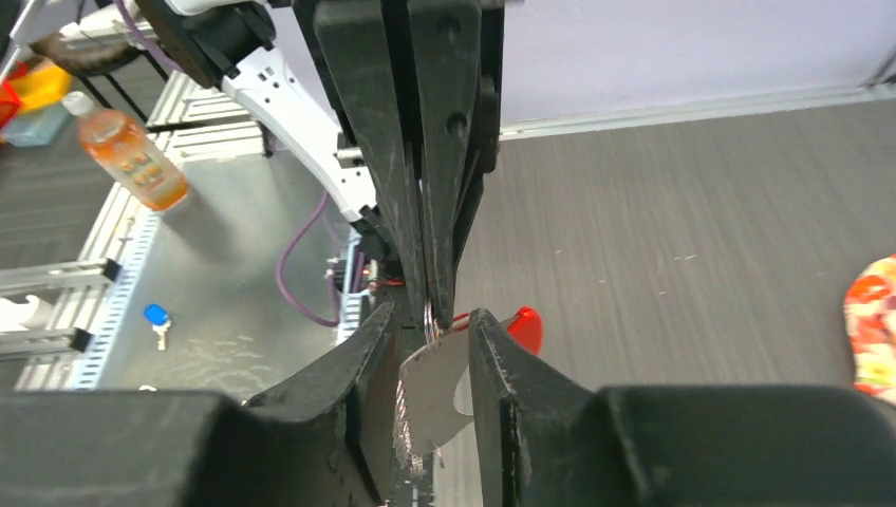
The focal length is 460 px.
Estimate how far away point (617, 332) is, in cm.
54.8
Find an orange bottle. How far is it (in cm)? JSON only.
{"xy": [116, 143], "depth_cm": 64.8}
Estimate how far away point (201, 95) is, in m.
0.925
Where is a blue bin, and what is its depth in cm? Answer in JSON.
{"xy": [32, 131], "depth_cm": 223.4}
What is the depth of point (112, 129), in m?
0.644
